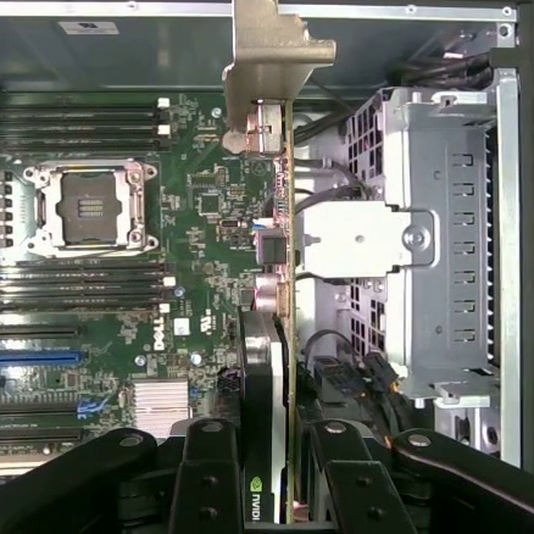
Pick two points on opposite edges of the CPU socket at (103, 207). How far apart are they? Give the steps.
Real size ≈ 8.3 cm
Edge pixels: (36, 209), (145, 207)
Size in the image = sqrt((145 - 36)^2 + (209 - 207)^2) = 109 px
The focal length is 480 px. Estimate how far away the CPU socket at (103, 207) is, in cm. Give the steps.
Depth = focal length * real size / size in the image = 480 * 8.3 / 109 = 36.6 cm
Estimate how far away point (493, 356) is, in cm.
31.4
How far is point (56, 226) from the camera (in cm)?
36.9
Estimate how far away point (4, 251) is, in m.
0.370
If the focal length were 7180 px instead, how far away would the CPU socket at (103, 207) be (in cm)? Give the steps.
Depth = focal length * real size / size in the image = 7180 * 8.3 / 109 = 546.7 cm
